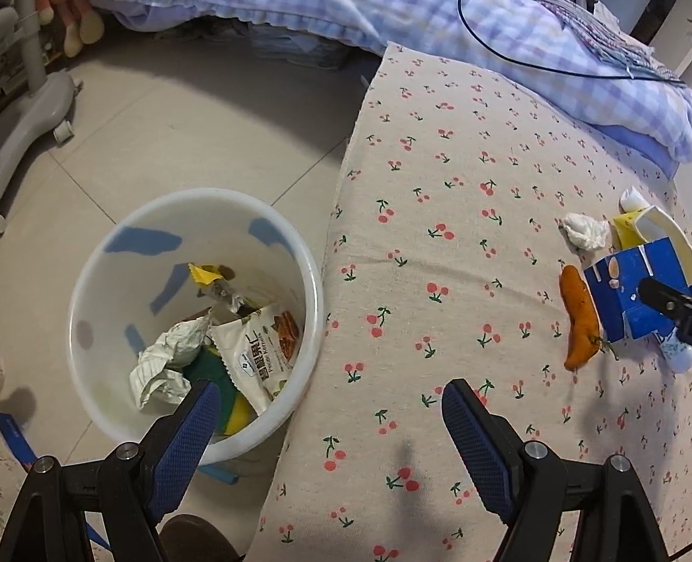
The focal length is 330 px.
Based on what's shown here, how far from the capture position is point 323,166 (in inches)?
25.07

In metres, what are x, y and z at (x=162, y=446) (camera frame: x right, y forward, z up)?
(-0.048, 0.069, -0.043)

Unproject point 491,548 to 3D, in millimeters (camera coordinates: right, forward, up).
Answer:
(90, 133, -160)

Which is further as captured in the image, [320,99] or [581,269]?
[320,99]

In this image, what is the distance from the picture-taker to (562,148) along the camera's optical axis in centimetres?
28.6

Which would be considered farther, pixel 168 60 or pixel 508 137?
pixel 168 60

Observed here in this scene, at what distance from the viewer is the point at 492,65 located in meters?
0.34

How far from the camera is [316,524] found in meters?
0.14

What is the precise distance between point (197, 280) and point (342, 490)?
18.1cm

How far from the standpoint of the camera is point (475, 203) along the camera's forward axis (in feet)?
0.75

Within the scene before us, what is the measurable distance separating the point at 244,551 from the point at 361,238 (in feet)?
1.58

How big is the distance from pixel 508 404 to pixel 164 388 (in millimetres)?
247

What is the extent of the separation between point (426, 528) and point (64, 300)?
0.67 m

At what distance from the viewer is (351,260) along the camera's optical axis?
204 mm

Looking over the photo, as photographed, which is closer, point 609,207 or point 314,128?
point 609,207

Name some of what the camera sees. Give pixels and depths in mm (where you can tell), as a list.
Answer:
- carton (625,294)
- black cable (528,65)
- white bin (93,310): 194 mm
- shoe (199,543): 307 mm

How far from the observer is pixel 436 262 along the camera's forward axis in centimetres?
20.6

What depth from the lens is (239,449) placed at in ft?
0.51
